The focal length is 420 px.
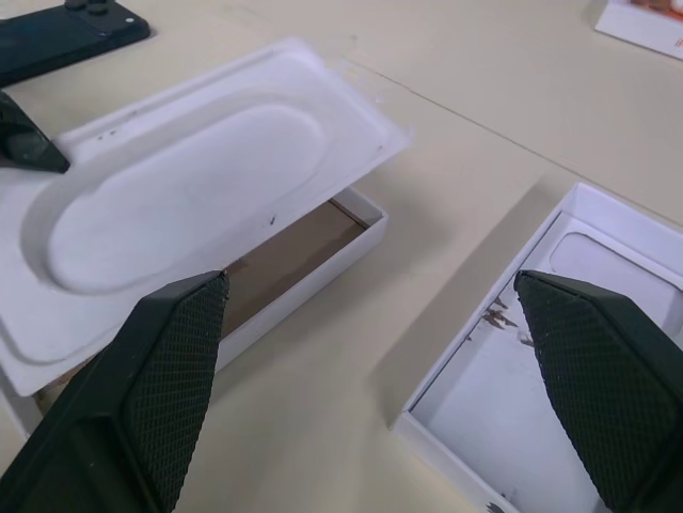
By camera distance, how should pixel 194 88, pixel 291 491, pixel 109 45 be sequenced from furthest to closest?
pixel 109 45
pixel 194 88
pixel 291 491

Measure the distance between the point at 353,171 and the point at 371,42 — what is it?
248 mm

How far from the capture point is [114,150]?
0.19m

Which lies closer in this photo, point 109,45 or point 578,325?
point 578,325

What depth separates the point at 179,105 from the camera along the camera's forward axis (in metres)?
0.21

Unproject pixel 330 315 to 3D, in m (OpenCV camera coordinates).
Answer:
(-0.003, 0.029, 0.206)

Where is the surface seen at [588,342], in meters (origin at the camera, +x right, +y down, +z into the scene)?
(0.045, 0.015, 0.074)

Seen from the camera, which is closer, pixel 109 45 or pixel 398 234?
pixel 398 234

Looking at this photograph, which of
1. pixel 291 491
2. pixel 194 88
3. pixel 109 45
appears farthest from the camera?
pixel 109 45

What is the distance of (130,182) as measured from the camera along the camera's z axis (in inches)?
7.41

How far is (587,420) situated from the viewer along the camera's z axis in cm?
7.4

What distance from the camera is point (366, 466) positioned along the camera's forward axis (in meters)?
0.17

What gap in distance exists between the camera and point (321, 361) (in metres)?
0.19

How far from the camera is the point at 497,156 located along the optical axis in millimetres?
289

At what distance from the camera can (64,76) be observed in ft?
1.06

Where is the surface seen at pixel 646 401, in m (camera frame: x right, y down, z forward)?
(0.045, 0.021, 0.061)

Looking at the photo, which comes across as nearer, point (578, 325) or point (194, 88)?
point (578, 325)

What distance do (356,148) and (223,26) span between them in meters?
0.27

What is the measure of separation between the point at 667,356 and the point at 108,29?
423mm

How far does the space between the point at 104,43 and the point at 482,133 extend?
1.025 feet

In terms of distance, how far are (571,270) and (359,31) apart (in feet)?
0.95

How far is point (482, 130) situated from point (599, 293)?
0.26 meters

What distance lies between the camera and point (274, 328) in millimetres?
200
